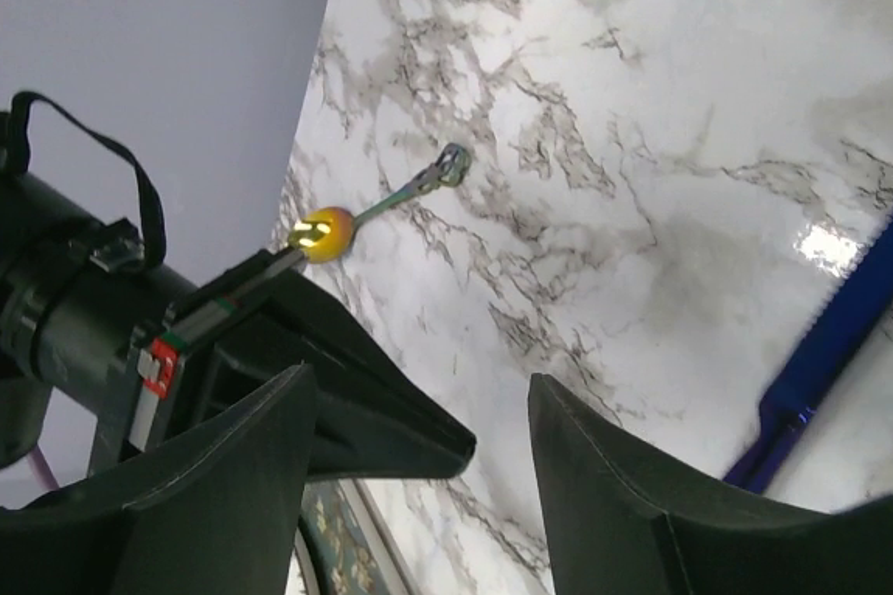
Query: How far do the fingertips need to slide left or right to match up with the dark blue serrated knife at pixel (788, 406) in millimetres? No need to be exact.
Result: Right: 132 mm.
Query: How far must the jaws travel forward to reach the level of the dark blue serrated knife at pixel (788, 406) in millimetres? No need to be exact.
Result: Around 33 mm.
